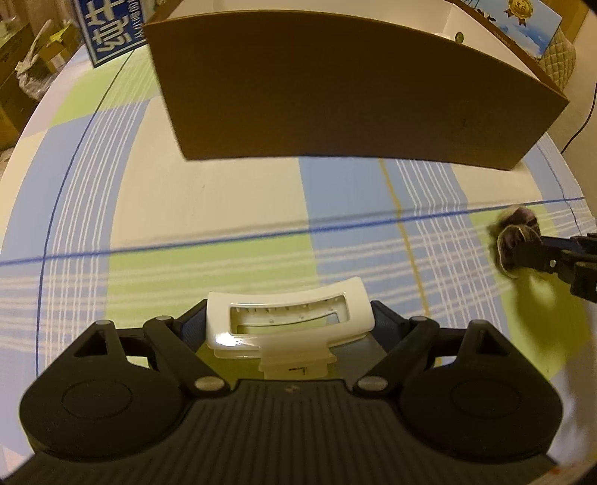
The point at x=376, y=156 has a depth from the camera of 8.7 in.
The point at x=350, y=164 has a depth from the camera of 8.5 in.
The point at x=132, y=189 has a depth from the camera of 7.5 in.
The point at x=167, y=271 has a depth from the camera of 6.6 in.
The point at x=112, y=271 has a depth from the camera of 6.4 in.
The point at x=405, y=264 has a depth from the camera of 7.2 in.
